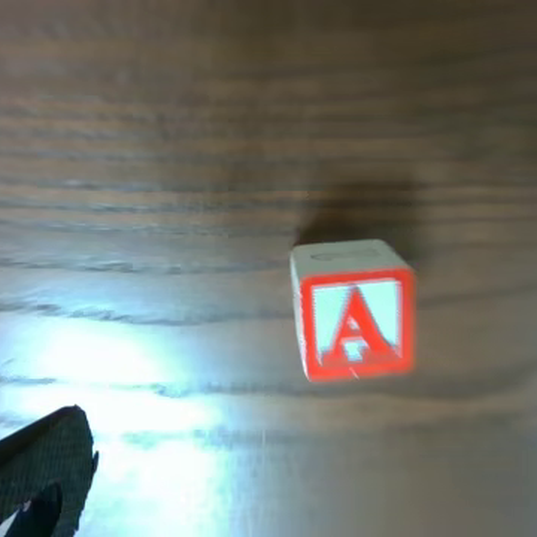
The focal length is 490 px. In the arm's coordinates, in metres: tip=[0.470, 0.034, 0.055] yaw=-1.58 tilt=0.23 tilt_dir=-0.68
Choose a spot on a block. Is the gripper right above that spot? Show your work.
Block: at (351, 276)
Spot straight below the gripper: (300, 365)
Error right in the image ≈ 0.014 m
Error up in the image ≈ 0.024 m
Image right, in the arm's axes = (cos(yaw), sin(yaw)) = (cos(-1.58), sin(-1.58)) = (-0.009, -1.000)
Image up, in the arm's axes = (-sin(yaw), cos(yaw)) = (1.000, -0.009)
Move = error right * image right + error up * image up = 0.014 * (-0.009, -1.000) + 0.024 * (1.000, -0.009) = (0.024, -0.014) m
Target = tip + move = (0.470, 0.034) + (0.024, -0.014) = (0.494, 0.020) m
Distance to move = sqrt(0.024^2 + (-0.014)^2) = 0.028 m
Lined up (within 0.02 m)? 0.028 >= 0.02, so no
